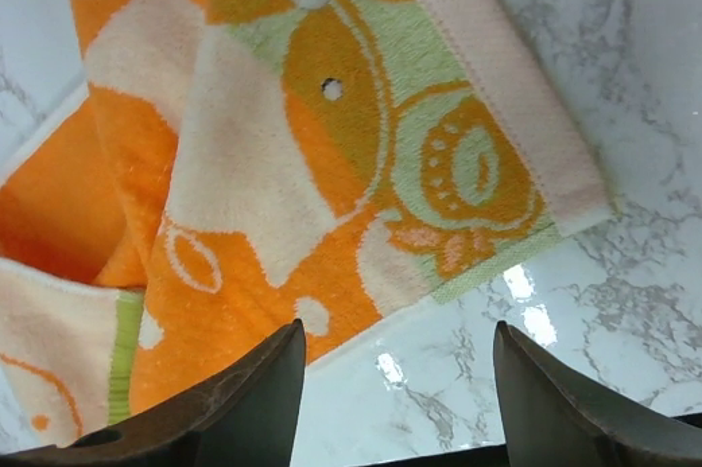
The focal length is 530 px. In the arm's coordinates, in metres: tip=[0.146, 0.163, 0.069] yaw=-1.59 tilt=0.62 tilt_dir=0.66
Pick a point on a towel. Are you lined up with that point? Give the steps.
Towel: at (315, 131)
Where the gripper would land if lowered straight down: (463, 262)
Error right in the image ≈ -0.060 m
Error up in the image ≈ 0.046 m
Image right, in the arm's axes = (cos(yaw), sin(yaw)) = (cos(-1.59), sin(-1.59)) = (-0.019, -1.000)
Image up, in the arm's axes = (-sin(yaw), cos(yaw)) = (1.000, -0.019)
Move = error right · image right + error up · image up = -0.060 · (-0.019, -1.000) + 0.046 · (1.000, -0.019) = (0.047, 0.059) m
New position = tip + move = (0.146, 0.163) + (0.047, 0.059) = (0.193, 0.222) m
Distance to move = √(0.047² + 0.059²) = 0.075 m
Lined up (within 0.02 m)? 0.075 ≥ 0.02, so no
